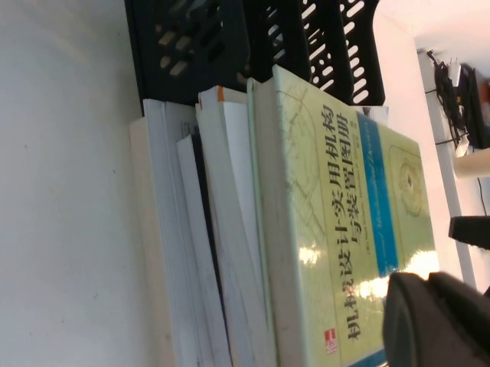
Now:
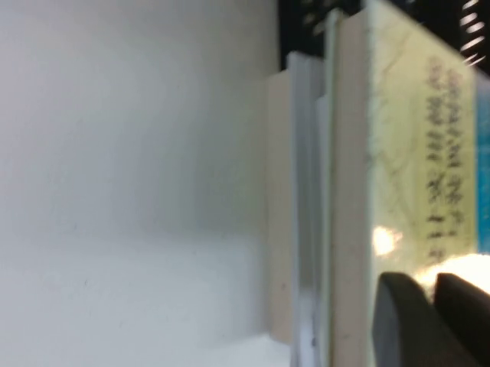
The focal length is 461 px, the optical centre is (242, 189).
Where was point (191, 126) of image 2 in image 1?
[52, 183]
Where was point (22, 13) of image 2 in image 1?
out of view
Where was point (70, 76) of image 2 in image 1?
out of view
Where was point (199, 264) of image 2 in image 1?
[77, 327]
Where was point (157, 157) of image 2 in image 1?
[15, 222]
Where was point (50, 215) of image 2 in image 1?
out of view
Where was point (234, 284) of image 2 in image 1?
[121, 339]
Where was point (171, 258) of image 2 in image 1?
[43, 326]
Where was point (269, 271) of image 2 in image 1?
[159, 318]
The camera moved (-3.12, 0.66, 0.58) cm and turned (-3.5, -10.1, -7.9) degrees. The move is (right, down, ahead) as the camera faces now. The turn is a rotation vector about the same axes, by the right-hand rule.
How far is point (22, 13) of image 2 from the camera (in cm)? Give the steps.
Same point in image 1: out of view, so can't triangulate
Estimated depth ≈ 25.1 cm
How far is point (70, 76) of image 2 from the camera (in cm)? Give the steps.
Same point in image 1: out of view, so can't triangulate
Estimated depth ≈ 26.5 cm
